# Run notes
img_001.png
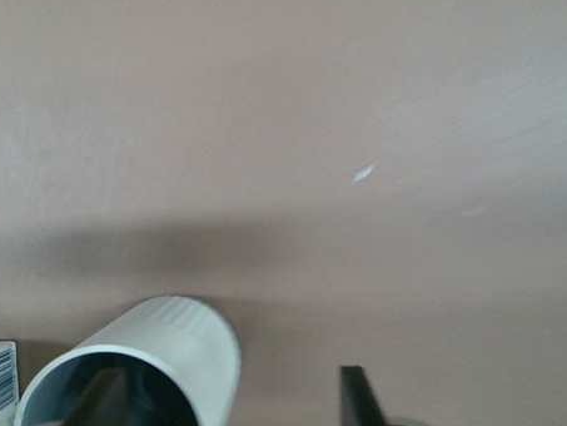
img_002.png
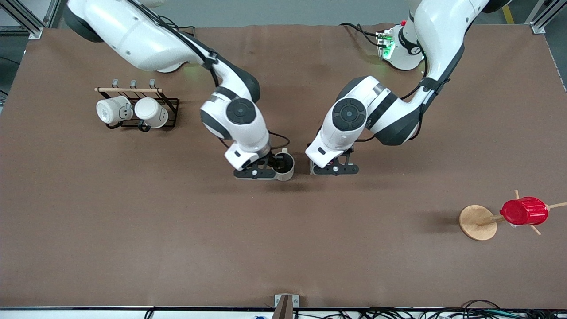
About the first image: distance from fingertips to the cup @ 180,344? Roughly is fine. 6 centimetres, roughly.
